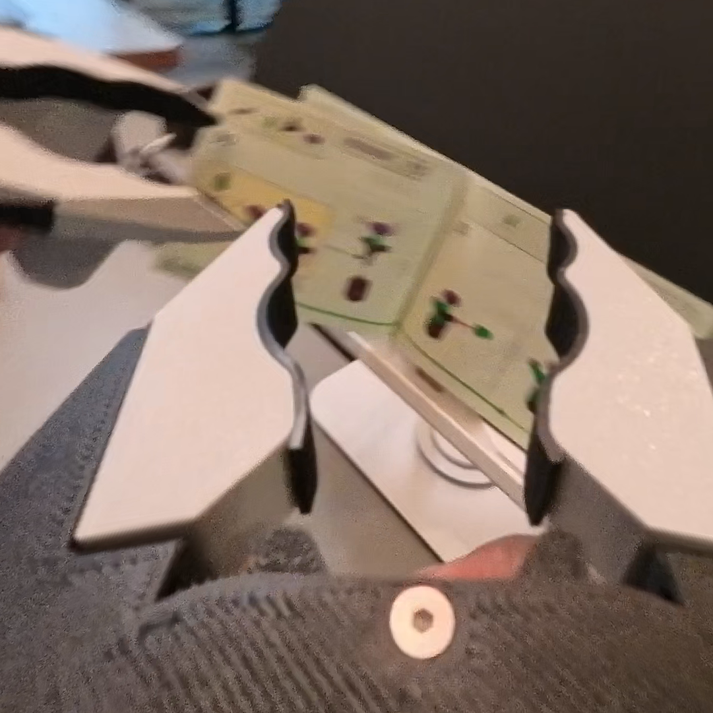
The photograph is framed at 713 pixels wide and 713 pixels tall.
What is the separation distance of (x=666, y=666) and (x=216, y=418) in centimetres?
5.9

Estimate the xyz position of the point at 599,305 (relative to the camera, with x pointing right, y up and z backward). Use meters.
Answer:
(0.044, 0.010, -0.091)

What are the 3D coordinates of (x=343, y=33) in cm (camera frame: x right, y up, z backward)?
(-0.8, 19.9, -29.6)

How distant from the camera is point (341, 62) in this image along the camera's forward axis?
30.1 centimetres

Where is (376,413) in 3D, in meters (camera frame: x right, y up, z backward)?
(0.021, -0.039, -0.446)

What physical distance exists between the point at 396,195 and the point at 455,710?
0.789 feet

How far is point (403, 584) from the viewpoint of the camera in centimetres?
5.8

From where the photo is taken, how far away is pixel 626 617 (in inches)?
2.09

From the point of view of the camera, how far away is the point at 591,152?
21.7 centimetres

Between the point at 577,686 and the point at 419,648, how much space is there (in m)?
0.014

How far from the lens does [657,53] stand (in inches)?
7.50

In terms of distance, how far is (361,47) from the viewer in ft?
0.949

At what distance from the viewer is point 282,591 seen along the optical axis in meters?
0.059

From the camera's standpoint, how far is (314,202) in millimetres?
259

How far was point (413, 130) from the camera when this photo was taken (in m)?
0.275
